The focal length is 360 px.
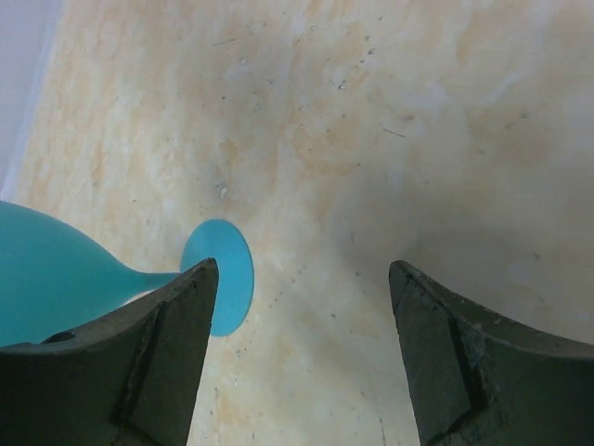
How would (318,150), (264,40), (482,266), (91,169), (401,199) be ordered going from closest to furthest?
(482,266) → (401,199) → (318,150) → (264,40) → (91,169)

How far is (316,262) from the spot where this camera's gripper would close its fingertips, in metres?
0.04

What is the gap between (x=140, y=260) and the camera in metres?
0.30

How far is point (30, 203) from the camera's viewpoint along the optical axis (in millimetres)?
504

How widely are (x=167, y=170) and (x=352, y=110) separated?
166 mm

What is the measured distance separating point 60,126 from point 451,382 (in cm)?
51.2

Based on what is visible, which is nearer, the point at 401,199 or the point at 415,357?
the point at 415,357

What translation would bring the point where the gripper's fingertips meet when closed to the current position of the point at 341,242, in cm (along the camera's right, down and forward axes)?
(1.8, -1.0, 2.8)

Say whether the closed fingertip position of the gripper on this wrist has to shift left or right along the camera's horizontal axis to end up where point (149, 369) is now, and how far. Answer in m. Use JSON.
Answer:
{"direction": "left", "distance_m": 0.037}

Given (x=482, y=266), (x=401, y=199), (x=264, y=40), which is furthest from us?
(x=264, y=40)

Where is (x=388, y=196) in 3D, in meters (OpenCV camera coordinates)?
(0.039, -0.012, 0.162)

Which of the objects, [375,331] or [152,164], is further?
[152,164]

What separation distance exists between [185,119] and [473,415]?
259 mm

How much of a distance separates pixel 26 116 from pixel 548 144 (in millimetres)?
663

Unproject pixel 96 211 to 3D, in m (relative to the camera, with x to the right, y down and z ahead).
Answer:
(-0.207, -0.012, 0.361)

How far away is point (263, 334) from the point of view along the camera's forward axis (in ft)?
0.68

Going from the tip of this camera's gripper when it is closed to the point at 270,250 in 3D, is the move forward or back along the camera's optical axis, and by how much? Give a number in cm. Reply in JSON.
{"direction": "forward", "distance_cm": 5.7}

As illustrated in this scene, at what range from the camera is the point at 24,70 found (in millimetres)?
509

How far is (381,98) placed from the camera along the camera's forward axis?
168 millimetres

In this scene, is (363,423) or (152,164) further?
(152,164)

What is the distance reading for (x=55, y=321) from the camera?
0.14 meters

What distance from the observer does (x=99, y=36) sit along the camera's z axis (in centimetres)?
38.3

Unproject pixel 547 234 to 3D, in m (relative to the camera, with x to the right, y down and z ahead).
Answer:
(0.085, 0.004, 0.124)

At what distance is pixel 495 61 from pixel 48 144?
525 mm

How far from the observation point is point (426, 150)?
0.15 m

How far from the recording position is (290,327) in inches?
7.61
